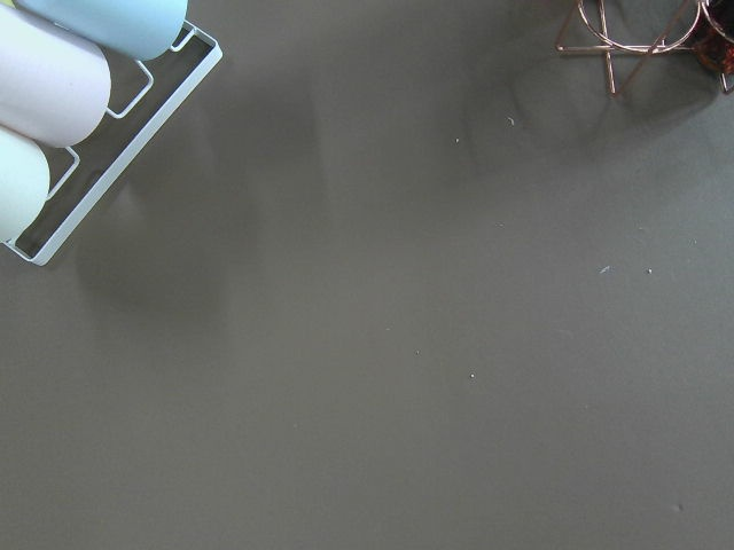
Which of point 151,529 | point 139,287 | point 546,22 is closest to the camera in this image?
point 151,529

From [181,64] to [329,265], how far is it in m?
0.213

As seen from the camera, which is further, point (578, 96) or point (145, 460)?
point (578, 96)

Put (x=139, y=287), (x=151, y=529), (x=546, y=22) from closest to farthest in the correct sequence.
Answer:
(x=151, y=529)
(x=139, y=287)
(x=546, y=22)

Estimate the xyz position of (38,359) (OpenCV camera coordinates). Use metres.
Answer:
(-0.244, 0.060, 0.394)

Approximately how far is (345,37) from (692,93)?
0.283 m

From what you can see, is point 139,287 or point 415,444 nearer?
point 415,444

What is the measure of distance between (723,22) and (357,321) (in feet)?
1.133

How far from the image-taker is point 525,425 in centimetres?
37.2

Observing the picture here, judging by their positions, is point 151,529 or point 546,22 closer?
point 151,529

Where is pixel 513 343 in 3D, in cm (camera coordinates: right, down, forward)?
(10.5, 4.7, 38.5)

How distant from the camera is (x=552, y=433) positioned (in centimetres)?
37.1

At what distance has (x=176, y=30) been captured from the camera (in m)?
0.348

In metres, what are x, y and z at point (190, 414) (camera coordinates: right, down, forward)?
(-0.126, 0.097, 0.382)

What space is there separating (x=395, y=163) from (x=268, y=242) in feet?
0.381

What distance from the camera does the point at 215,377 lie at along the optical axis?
0.387 meters

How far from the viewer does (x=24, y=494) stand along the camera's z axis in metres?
0.373

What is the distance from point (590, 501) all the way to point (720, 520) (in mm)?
87

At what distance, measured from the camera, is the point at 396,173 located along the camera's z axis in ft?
1.369

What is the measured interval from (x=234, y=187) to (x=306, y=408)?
18.0 centimetres

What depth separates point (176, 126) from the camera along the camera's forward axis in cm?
43.2

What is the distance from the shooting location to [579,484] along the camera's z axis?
1.191 feet

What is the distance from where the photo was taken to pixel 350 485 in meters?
0.368
